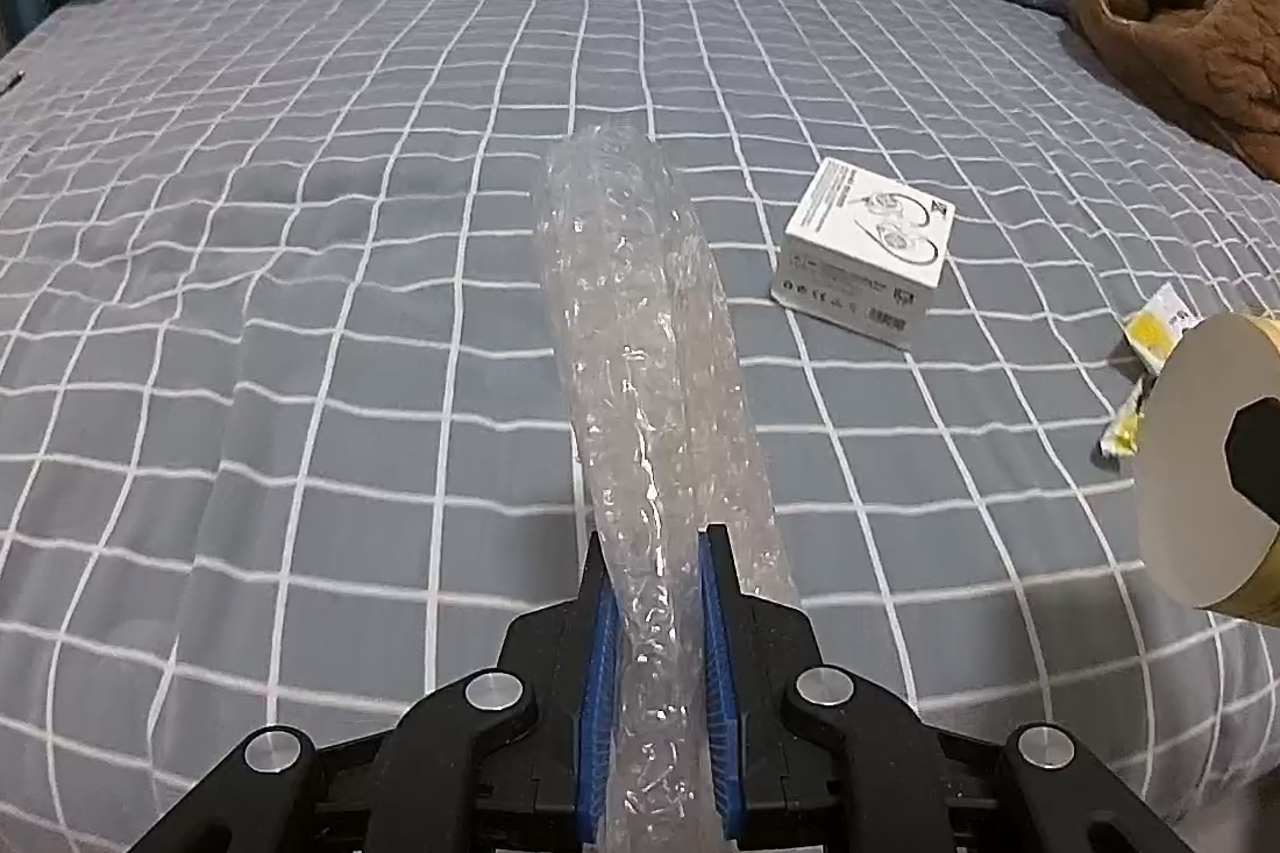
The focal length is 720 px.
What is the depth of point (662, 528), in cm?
11.3
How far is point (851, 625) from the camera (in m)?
0.212
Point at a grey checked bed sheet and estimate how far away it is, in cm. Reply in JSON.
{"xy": [172, 433], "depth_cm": 23.3}
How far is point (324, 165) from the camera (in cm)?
35.9
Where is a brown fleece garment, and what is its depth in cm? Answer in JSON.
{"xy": [1187, 18], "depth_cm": 53.9}
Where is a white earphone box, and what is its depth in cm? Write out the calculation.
Pixel: (865, 249)
Edges: (789, 225), (941, 279)
Size in the image = √((941 − 789)² + (279 − 225)²) = 161 px
Actual size ≈ 6.8 cm
Depth = focal length × actual size ÷ size in the image = 720 × 6.8 ÷ 161 = 30.4 cm
